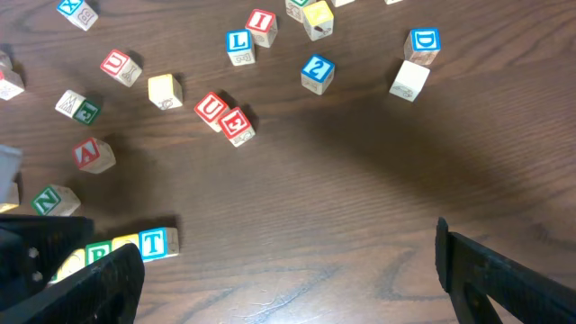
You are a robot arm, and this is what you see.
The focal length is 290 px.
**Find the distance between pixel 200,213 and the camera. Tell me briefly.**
Pixel 200,213 appears at a camera distance of 33.9 cm.

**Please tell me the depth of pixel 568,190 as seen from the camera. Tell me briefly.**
The estimated depth of pixel 568,190 from the camera is 30.9 cm.

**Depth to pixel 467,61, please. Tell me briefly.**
The distance from the camera to pixel 467,61 is 35.8 cm.

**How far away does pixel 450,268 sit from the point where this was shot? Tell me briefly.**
Seen from the camera, pixel 450,268 lies at a depth of 8.8 cm.

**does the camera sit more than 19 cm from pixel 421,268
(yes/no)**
Yes.

